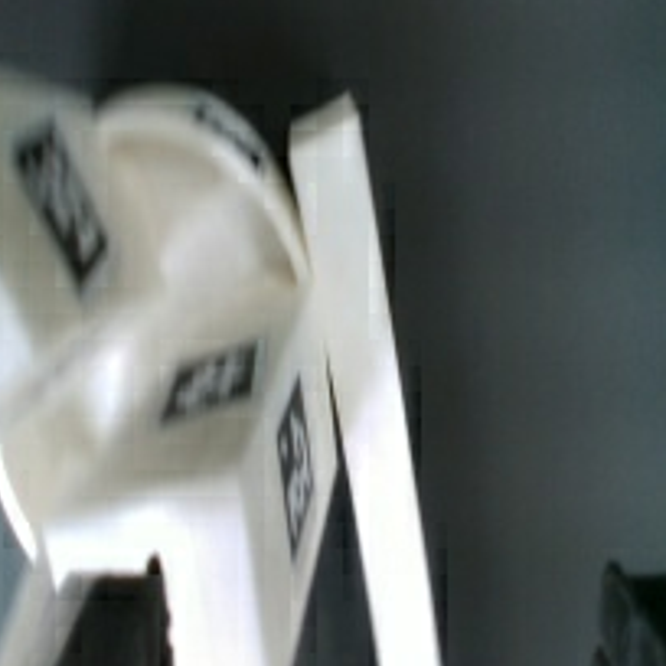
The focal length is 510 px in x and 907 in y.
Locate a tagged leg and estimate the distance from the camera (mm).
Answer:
(246, 416), 107 mm

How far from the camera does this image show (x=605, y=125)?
7.08 inches

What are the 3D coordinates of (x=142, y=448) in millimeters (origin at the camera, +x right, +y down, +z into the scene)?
(-39, 13, 107)

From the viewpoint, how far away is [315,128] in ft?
0.48

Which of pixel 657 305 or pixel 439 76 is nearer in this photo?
pixel 439 76

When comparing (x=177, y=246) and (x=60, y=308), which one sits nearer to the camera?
(x=60, y=308)

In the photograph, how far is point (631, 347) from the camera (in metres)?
0.20

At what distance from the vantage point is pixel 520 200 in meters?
0.18

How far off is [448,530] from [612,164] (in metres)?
0.10

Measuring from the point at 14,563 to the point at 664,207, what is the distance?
253 millimetres

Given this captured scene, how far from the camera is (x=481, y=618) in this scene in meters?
0.22

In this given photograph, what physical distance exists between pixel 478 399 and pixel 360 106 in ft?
0.26

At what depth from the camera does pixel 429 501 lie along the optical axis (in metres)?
0.20

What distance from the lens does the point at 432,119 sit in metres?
0.18

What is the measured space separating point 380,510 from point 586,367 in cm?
9.1

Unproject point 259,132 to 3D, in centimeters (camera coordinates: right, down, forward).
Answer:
(-2.4, -3.8, 17.3)

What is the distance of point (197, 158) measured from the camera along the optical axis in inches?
6.33

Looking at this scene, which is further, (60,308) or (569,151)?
(569,151)

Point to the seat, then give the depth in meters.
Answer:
(181,197), 0.165 meters
